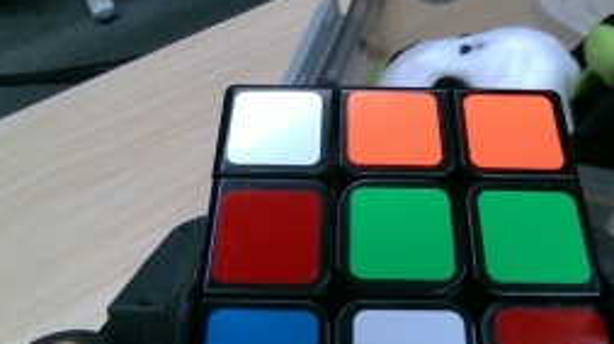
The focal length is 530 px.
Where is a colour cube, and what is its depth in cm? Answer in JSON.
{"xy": [404, 260], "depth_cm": 8.0}
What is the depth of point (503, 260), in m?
0.080
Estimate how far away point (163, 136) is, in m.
0.396
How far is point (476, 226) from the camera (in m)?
0.083
